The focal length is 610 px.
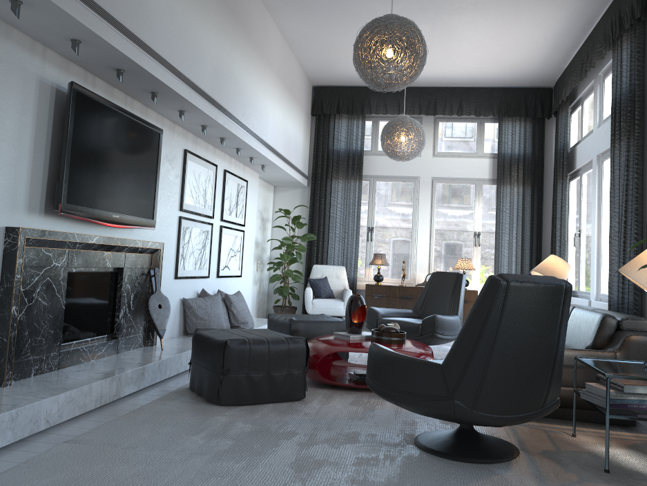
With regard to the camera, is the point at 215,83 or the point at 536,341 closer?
the point at 536,341

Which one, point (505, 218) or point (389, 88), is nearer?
point (389, 88)

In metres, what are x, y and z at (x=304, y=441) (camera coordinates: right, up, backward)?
(-0.09, -0.91, -2.85)

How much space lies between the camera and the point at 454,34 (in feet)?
20.8

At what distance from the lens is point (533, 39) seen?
6.35 metres

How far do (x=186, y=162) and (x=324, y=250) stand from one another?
350 centimetres

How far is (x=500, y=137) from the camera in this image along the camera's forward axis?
798 centimetres

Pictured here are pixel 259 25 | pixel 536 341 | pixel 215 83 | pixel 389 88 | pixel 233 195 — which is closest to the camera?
pixel 536 341

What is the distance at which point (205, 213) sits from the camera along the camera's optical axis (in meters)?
5.65

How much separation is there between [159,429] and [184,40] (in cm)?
249

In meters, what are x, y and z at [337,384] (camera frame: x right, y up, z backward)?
(0.09, -0.92, -4.04)

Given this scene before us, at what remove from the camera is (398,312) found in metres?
5.94

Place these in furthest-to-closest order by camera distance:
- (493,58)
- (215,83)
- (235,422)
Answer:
(493,58) > (215,83) > (235,422)

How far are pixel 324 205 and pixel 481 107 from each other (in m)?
2.46

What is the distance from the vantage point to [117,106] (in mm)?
3742

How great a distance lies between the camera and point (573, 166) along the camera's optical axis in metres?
7.18

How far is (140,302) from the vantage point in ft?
14.5

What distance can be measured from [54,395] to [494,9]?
16.2 ft

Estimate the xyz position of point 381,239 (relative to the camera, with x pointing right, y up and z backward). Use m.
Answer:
(0.79, 0.05, -8.34)

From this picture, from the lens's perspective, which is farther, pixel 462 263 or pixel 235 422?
pixel 462 263

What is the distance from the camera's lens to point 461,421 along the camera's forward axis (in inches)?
102

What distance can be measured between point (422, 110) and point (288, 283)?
2.90m

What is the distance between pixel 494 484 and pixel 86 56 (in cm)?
293
